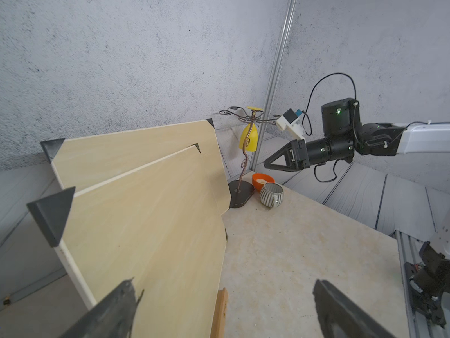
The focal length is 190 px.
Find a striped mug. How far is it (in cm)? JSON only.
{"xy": [272, 193], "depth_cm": 71.5}
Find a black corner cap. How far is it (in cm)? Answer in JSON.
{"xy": [48, 209], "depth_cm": 12.6}
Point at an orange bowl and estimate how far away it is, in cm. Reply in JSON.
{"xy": [258, 176], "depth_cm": 85.4}
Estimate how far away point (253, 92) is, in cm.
89.5
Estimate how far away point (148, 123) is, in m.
0.525
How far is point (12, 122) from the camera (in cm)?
31.8
